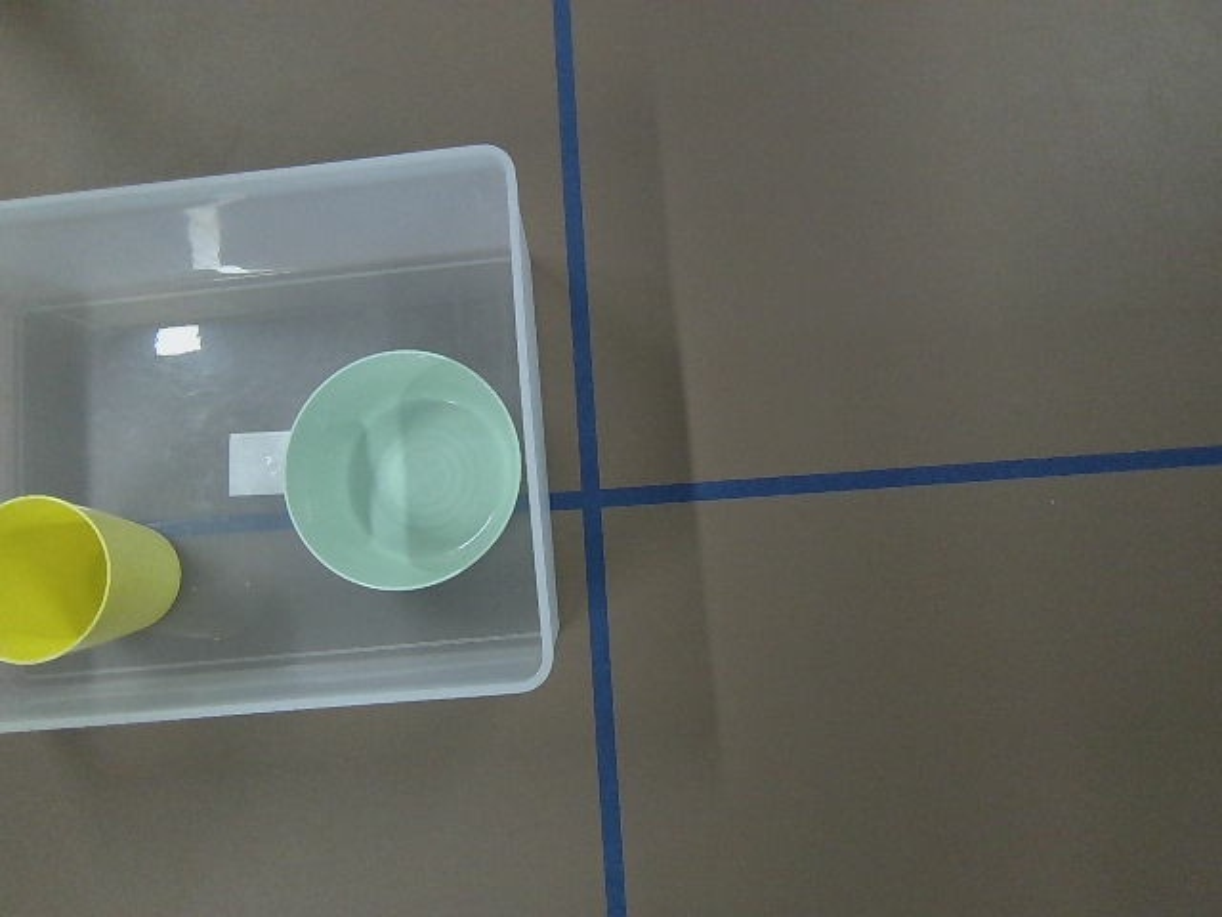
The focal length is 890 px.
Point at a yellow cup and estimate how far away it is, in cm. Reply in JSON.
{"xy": [90, 577], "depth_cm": 47.7}
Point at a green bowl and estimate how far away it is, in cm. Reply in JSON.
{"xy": [405, 457], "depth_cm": 49.0}
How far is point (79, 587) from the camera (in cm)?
47.1
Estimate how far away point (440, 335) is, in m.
0.497
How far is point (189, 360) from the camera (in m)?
0.502
